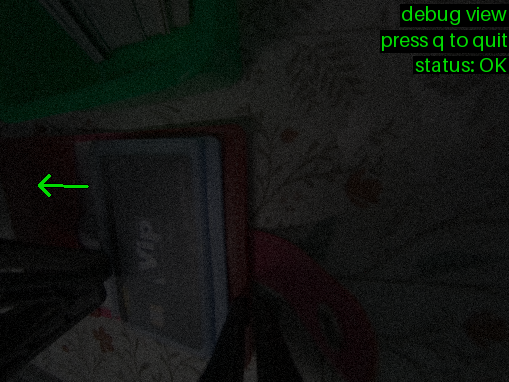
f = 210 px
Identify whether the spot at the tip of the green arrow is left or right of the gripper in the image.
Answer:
I'm going with left.
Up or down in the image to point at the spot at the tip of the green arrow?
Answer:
Move up in the image.
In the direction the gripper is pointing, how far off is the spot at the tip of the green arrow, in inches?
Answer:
Approximately 2 in.
